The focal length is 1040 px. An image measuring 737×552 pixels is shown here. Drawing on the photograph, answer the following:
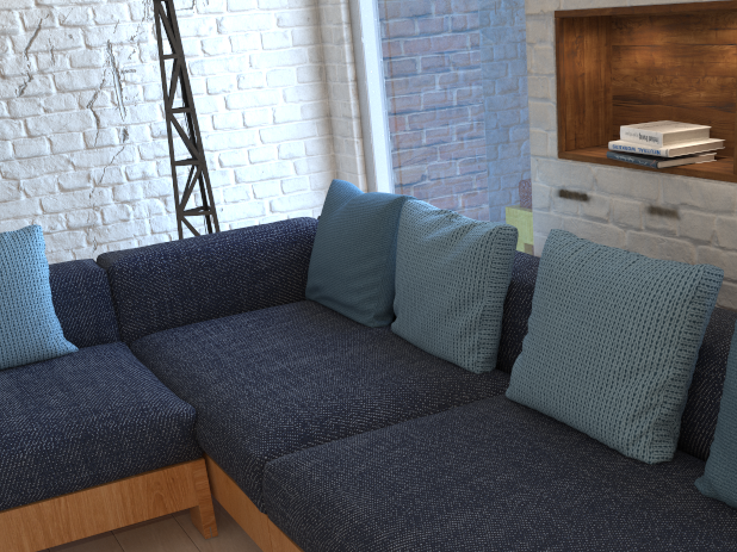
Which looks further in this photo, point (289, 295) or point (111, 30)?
point (111, 30)

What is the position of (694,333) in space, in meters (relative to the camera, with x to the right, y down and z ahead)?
(0.64, 0.11, 2.03)

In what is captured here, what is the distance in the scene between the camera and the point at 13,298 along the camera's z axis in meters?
3.13

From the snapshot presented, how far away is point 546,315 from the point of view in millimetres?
2322

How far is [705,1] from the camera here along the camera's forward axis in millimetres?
2344

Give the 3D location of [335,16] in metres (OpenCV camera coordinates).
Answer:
(-0.13, -1.03, 4.48)

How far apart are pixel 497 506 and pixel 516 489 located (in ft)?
0.25

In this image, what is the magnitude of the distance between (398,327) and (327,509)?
1.03 meters

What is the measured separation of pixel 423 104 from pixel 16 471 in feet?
7.26

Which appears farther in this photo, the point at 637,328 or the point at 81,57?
the point at 81,57

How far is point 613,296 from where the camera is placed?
2.14 meters

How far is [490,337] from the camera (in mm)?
2706

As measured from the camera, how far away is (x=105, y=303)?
11.2 ft

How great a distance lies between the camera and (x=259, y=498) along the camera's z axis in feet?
7.89

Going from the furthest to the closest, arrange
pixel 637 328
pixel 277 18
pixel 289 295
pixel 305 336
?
pixel 277 18, pixel 289 295, pixel 305 336, pixel 637 328

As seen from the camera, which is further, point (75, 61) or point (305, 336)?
point (75, 61)

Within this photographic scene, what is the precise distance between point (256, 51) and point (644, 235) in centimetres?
236

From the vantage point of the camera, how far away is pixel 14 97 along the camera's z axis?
164 inches

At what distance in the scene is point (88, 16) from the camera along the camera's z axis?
4.24 meters

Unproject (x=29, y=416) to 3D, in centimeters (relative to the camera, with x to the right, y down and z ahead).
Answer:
(-87, 36, 271)

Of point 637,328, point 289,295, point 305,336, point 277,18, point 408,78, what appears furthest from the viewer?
point 277,18

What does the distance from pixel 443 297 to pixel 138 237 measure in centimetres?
203

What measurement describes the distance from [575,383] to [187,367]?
4.19 feet
